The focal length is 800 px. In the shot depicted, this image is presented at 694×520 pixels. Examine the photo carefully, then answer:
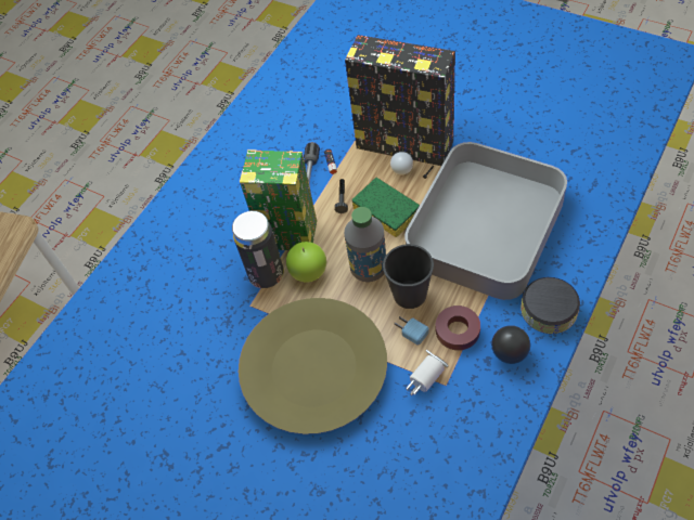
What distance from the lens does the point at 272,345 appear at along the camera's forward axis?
48.86 inches

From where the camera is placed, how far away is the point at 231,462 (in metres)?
1.15

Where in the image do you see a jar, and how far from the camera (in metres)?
[257, 249], 1.212 metres

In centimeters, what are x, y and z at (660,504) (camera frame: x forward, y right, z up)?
(191.0, 75.0, -58.4)

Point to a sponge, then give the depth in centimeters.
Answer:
(386, 206), 134.5 centimeters

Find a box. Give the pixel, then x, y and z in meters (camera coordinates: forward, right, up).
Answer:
(280, 194), at (1.218, -0.101, 0.100)

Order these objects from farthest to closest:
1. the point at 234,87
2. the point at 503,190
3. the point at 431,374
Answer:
the point at 234,87 > the point at 503,190 > the point at 431,374

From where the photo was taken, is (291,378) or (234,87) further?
(234,87)

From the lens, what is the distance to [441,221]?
1.34 meters

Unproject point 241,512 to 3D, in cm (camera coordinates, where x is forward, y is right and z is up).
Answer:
(111.0, -14.7, -35.1)

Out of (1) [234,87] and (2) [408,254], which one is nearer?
(2) [408,254]

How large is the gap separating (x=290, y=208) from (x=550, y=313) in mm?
427

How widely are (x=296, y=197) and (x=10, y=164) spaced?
6.161 feet

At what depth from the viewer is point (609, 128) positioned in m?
1.43

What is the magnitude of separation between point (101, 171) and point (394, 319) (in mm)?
1728

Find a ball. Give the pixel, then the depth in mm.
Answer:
[401, 163], 1382 mm

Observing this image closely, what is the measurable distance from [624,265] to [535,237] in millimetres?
1088

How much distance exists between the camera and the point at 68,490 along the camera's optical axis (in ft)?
3.78

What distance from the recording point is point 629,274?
7.431ft

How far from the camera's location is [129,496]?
1139 millimetres

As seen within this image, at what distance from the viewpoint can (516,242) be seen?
1.31m
